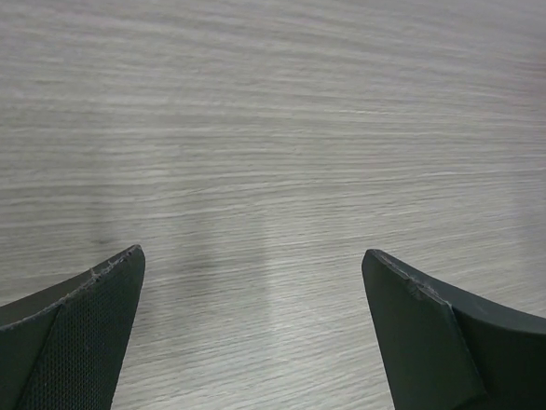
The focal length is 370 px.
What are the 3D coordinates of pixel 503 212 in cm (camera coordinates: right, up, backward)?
(21.1, -0.7, -33.6)

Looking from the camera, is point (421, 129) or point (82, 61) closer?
point (82, 61)

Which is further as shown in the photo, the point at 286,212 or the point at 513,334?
the point at 286,212

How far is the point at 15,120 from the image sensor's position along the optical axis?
0.607 ft

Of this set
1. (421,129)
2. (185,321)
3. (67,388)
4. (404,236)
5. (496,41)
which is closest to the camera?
(67,388)

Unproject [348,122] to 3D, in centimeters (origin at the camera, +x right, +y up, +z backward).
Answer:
(5.7, 6.2, -27.8)

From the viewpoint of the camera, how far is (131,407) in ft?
0.60

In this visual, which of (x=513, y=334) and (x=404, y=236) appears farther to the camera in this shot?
(x=404, y=236)

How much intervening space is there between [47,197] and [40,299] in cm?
11.3

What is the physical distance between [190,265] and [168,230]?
0.02 m

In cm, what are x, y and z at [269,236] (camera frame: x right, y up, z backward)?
(-0.2, -2.0, -23.3)

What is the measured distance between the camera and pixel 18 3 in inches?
7.73

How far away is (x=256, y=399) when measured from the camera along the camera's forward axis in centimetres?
21.0

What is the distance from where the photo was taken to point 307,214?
24.8 centimetres

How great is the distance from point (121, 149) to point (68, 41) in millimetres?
68

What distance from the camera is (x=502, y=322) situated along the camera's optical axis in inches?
2.96

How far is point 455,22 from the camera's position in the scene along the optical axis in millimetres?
358

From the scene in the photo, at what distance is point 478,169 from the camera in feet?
1.09

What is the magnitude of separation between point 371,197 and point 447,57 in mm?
174

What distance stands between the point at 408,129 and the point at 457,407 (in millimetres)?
256

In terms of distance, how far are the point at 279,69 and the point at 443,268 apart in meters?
0.20

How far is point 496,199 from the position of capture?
0.34 m

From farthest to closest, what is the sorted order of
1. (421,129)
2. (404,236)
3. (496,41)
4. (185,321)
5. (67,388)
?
1. (496,41)
2. (421,129)
3. (404,236)
4. (185,321)
5. (67,388)
